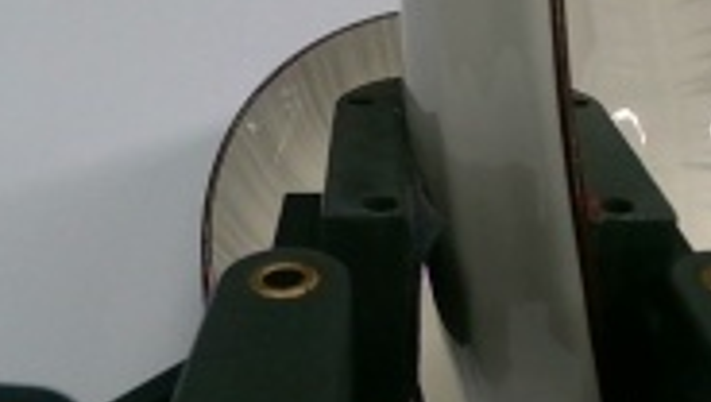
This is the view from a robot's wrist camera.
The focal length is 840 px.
Looking at the spot at pixel column 233, row 21 and the spot at pixel column 454, row 226, what sits nearer the lens is the spot at pixel column 454, row 226.
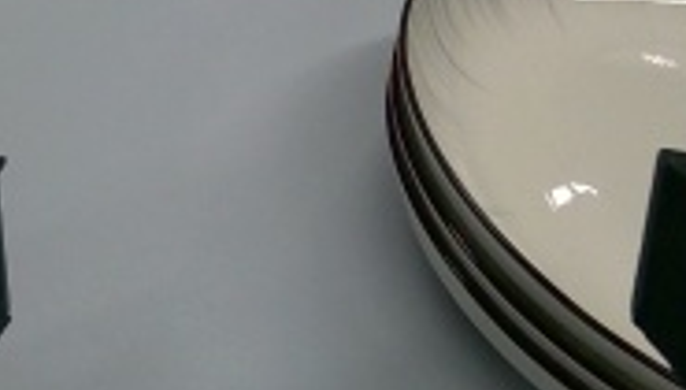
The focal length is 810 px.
Looking at the spot at pixel column 461, row 369 and the spot at pixel column 376, row 187, what sits nearer the lens is the spot at pixel column 461, row 369.
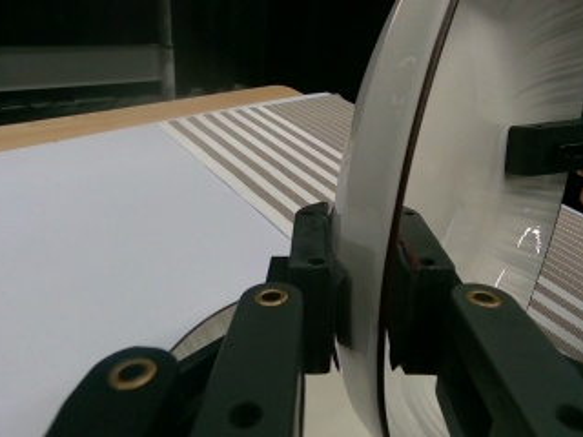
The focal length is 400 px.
Looking at the spot at pixel column 95, row 155 and the spot at pixel column 341, row 130, what sits nearer the lens is the spot at pixel column 95, row 155.
